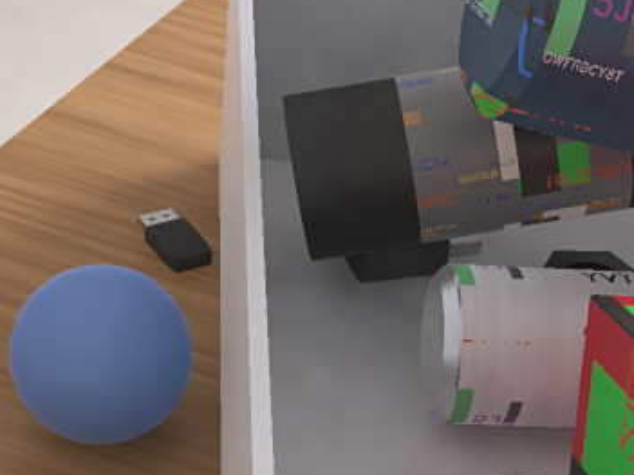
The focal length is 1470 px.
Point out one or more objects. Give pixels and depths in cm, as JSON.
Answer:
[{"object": "ball", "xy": [100, 354], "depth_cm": 43.9}]

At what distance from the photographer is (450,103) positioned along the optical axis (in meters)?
0.51

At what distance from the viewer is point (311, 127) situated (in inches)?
19.96

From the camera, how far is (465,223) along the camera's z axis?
515 mm

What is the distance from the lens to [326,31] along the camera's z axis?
59.2 centimetres
